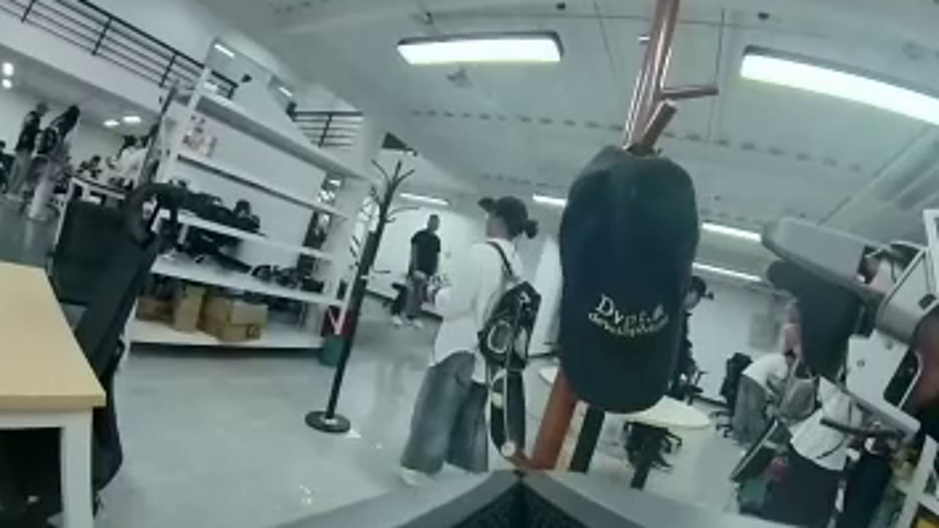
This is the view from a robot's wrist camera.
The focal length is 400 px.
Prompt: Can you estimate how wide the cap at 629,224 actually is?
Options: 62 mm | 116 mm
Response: 116 mm

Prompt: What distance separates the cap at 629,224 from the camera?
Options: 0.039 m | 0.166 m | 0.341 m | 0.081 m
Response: 0.341 m

